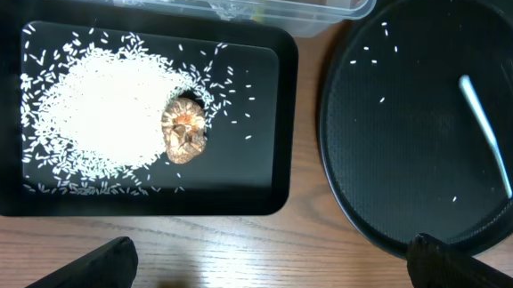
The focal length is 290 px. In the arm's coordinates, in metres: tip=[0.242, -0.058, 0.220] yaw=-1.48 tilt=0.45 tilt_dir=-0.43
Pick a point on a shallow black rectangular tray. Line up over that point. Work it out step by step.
Shallow black rectangular tray: at (236, 179)
Going straight down, the gripper lands at: (224, 164)
Offset right in the image ~ 0.014 m
Offset up in the image ~ -0.016 m
Image right, in the arm's axes = (cos(yaw), sin(yaw)) = (cos(-1.48), sin(-1.48)) = (0.091, -0.996)
Image up, in the arm's axes = (-sin(yaw), cos(yaw)) = (0.996, 0.091)
Move = offset right * image right + offset up * image up = 0.014 * (0.091, -0.996) + (-0.016) * (0.996, 0.091) = (-0.015, -0.015) m
Target = tip + move = (0.242, -0.058) + (-0.015, -0.015) = (0.227, -0.073) m
Distance to move = sqrt((-0.015)**2 + (-0.015)**2) = 0.021 m
Lined up before the move (within 0.02 m)? 0.021 >= 0.02, so no
